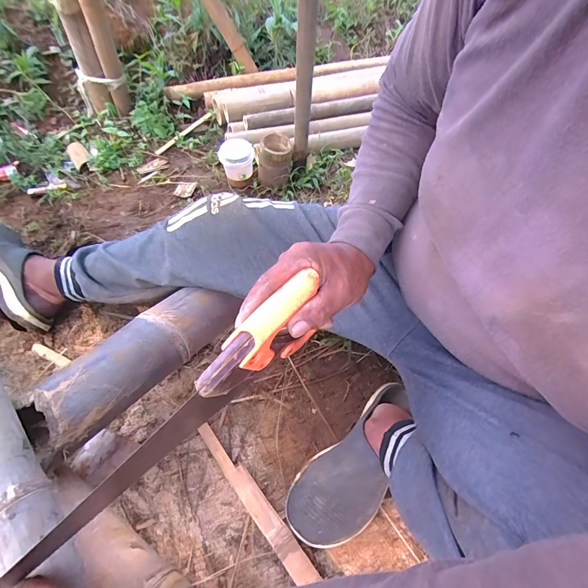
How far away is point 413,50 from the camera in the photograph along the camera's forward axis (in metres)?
0.294

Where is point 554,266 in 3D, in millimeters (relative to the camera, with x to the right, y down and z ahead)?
(148, -16, 187)

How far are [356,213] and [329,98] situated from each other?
864 millimetres

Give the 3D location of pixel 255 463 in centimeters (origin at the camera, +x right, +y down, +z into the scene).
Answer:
(-6.0, 26.6, 51.7)

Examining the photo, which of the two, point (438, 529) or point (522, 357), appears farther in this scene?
point (438, 529)

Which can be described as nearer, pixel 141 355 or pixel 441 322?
pixel 441 322

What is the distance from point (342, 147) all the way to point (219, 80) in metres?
0.497

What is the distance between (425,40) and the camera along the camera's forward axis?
27.0 cm

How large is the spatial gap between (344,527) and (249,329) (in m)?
0.338

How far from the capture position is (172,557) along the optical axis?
449 millimetres

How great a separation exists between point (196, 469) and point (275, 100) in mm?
1011

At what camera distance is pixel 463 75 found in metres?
0.221

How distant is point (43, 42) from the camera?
42.03 inches

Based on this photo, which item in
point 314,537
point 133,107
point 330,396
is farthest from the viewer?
point 133,107

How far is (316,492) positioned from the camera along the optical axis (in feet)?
1.449

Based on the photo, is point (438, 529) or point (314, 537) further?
point (314, 537)

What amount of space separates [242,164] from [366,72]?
62.3cm

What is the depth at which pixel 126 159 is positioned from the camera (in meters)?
0.949

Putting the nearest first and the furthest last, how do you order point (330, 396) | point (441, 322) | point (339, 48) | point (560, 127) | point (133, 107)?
point (560, 127) → point (441, 322) → point (330, 396) → point (133, 107) → point (339, 48)

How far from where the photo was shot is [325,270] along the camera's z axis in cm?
29.8

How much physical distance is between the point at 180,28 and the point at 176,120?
0.401 metres

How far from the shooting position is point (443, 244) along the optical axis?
0.265 m

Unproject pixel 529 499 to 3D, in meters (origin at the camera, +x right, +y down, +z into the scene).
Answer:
(0.163, 0.142, 0.228)
